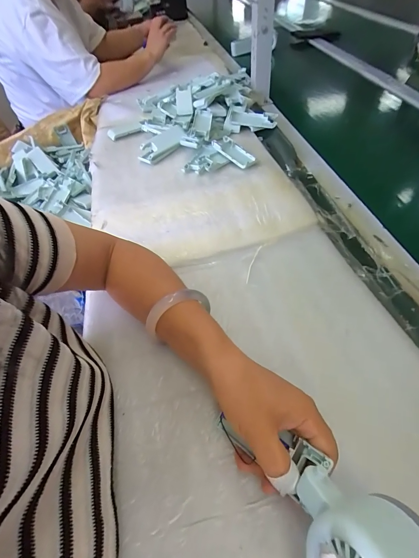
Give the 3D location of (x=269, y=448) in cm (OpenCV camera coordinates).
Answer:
(4.3, 12.2, 20.7)

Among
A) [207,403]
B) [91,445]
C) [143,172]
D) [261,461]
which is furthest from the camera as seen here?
[143,172]

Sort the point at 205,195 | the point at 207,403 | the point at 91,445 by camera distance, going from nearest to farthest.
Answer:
1. the point at 91,445
2. the point at 207,403
3. the point at 205,195

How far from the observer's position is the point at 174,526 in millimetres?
236

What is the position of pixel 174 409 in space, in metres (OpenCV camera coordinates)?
(-0.036, 0.134, 0.295)

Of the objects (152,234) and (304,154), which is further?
(304,154)

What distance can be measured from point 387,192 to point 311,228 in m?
1.416

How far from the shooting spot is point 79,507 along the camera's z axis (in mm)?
205

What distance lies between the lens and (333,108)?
137.5 cm

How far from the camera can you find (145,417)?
0.292 meters

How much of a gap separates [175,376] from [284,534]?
16.0 cm

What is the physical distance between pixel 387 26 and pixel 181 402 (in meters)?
1.778

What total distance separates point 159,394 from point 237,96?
662 mm

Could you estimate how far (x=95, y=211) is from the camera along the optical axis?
508mm

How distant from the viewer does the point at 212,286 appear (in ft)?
1.290

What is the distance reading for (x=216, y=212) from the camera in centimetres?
46.9

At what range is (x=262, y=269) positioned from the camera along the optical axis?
0.396m

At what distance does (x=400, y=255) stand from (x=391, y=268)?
0.029 meters

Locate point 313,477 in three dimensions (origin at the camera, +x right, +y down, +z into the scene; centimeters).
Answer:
(7.0, 13.4, 19.4)

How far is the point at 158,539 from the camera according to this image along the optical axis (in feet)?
0.756

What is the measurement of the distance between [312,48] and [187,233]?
1.110 meters

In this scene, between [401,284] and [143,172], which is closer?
[401,284]

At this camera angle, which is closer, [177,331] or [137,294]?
[177,331]
